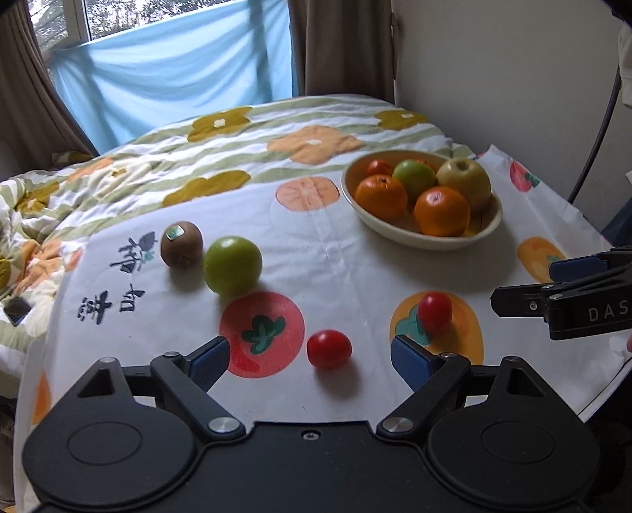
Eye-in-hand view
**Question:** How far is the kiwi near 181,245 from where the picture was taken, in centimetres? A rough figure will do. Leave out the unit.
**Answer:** 28

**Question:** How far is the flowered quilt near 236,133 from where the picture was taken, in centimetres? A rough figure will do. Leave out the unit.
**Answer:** 97

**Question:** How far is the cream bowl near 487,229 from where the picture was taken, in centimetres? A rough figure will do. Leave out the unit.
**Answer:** 27

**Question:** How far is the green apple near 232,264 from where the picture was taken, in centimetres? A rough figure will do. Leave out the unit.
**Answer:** 24

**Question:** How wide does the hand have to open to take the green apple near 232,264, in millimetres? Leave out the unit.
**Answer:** 53

